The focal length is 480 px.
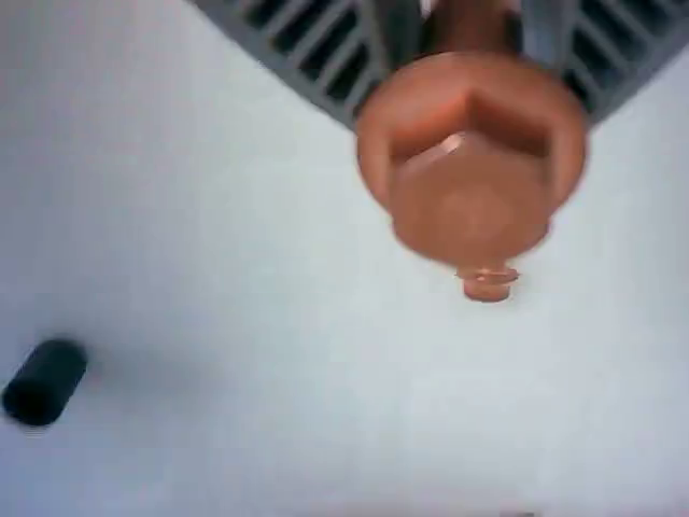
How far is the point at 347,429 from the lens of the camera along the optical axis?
310 mm

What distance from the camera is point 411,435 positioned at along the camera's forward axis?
0.305 metres

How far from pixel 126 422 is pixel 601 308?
0.319 m

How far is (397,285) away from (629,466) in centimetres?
17.4

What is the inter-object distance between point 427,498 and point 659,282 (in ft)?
0.657

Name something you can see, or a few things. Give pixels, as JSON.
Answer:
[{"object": "held bolt", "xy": [470, 162]}]

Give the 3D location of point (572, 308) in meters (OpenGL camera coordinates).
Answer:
(0.147, -0.032, -0.315)

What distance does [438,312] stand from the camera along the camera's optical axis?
0.322 metres

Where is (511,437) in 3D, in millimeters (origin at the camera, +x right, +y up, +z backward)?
(103, -110, -299)

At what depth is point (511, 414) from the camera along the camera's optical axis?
303 millimetres

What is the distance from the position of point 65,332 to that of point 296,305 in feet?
0.546

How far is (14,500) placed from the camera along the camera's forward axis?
0.319 m

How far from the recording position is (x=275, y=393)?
0.321m

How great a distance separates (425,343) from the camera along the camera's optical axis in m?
0.318

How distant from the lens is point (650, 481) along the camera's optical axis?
0.934 feet
